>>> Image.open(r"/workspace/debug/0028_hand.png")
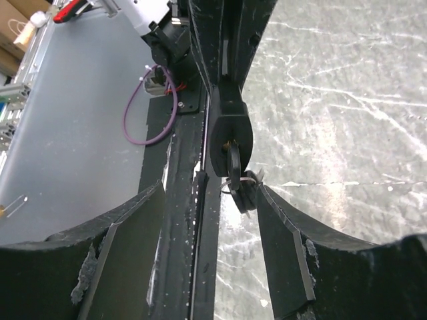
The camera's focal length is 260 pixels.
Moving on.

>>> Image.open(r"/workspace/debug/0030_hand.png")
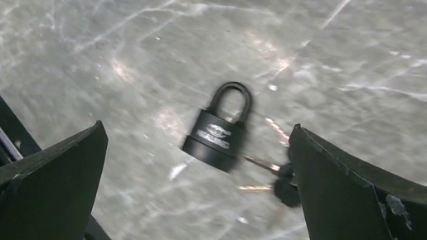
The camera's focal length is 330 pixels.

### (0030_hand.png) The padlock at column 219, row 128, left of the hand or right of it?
Measured against the claw, the padlock at column 219, row 128 lies right.

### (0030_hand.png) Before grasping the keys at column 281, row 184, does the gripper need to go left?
no

